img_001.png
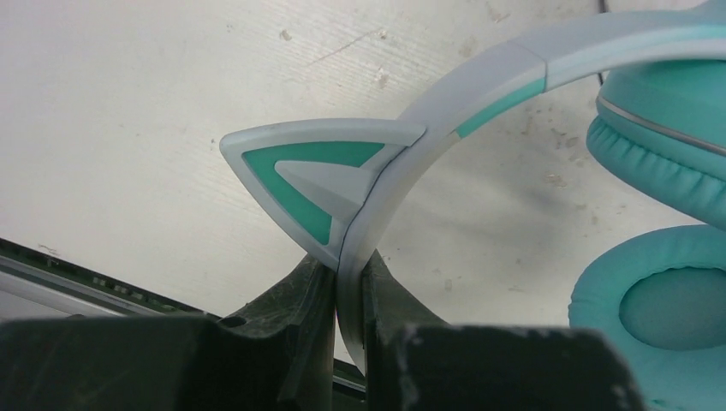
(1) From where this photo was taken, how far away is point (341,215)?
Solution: The camera is 10.5 centimetres from point (341,215).
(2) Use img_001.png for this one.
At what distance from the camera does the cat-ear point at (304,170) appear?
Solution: I'd say 9.7 centimetres.
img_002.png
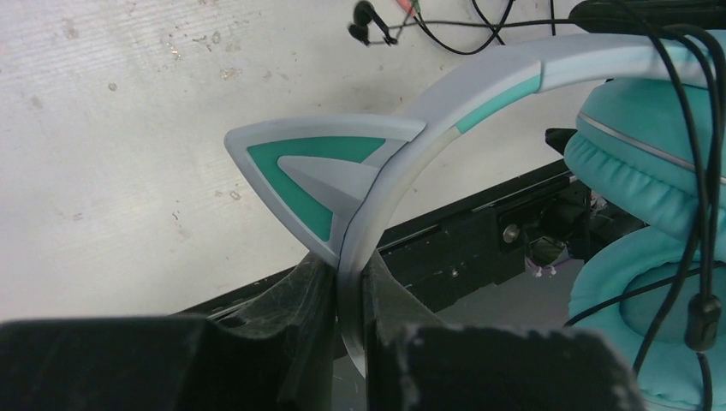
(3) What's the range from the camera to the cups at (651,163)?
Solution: 9.9 centimetres, roughly.
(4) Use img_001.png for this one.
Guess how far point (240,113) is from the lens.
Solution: The depth is 28.6 centimetres.
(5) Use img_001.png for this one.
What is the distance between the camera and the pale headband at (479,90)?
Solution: 8.5 centimetres from the camera.
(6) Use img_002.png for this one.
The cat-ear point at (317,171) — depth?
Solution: Roughly 10.2 centimetres.
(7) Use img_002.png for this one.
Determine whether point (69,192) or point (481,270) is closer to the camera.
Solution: Point (69,192) is the nearer one.
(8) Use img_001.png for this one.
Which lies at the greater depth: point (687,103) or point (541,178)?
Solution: It would be point (541,178).
